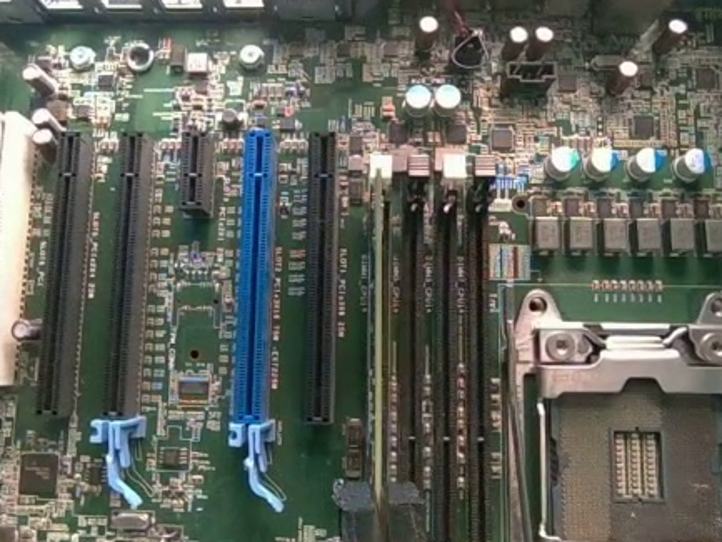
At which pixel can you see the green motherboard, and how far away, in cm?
(190, 344), 20.9 cm

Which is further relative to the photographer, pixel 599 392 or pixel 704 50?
pixel 704 50

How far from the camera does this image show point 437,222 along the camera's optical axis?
20.9 centimetres

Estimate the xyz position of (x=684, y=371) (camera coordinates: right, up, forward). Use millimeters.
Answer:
(96, -30, 198)

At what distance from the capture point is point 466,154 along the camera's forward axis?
214 millimetres

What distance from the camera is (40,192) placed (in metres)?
0.215

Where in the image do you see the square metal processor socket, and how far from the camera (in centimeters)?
(641, 461), 20.0 centimeters

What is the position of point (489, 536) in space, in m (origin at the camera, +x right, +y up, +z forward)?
(0.038, -0.079, 0.198)

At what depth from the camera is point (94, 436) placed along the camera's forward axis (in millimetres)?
191

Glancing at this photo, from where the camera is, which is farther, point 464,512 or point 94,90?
point 94,90

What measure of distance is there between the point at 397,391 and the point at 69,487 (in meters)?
0.107

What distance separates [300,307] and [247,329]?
0.063ft

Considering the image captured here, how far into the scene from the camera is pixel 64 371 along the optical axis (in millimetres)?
202

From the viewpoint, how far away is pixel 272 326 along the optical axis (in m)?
0.209

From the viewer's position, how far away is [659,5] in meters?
0.199

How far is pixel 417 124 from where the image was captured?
21.6 cm

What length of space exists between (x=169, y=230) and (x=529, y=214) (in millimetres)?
117
